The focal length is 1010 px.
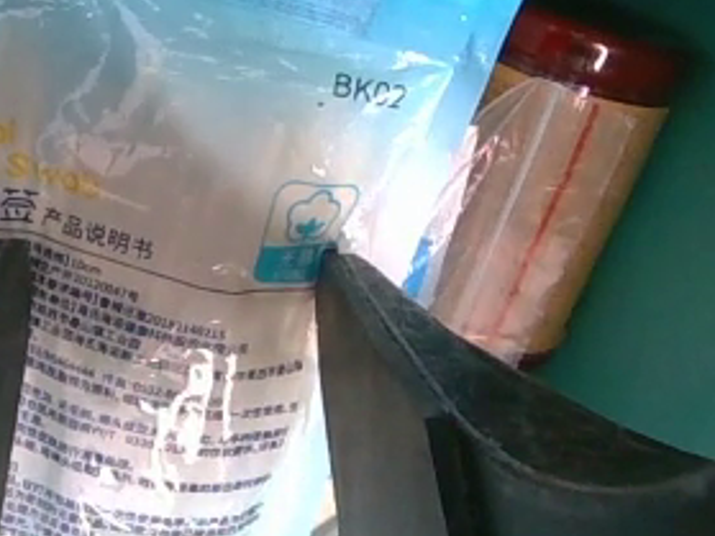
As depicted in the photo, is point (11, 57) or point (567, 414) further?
point (11, 57)

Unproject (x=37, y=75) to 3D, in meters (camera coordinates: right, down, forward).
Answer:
(-0.041, -0.024, 0.123)

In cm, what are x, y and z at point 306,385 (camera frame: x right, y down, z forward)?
(-0.8, 1.8, 15.6)

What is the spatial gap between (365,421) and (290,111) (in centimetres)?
4.2

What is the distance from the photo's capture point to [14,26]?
11.9 cm

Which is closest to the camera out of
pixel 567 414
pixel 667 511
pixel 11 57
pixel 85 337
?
pixel 667 511

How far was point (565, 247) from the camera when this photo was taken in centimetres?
18.0

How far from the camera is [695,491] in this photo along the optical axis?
4.7 cm

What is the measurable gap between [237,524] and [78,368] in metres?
0.040

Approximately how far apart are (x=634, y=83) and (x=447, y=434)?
3.99 inches

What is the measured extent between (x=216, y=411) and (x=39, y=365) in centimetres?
2.7

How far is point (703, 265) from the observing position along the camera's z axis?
0.555ft

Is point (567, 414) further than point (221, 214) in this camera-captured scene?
No

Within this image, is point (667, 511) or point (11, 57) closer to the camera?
point (667, 511)

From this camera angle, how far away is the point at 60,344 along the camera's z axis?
0.141 m

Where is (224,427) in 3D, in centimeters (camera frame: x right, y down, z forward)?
(-2.0, 2.4, 15.3)

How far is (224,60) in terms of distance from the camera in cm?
12.5

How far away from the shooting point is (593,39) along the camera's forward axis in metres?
0.163

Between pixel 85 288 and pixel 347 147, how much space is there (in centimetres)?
4.1

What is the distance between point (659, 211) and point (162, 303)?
0.091 m

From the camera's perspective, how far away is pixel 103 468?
152 mm

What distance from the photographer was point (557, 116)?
16.6 centimetres

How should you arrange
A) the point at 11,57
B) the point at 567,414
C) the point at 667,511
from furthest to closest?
the point at 11,57
the point at 567,414
the point at 667,511
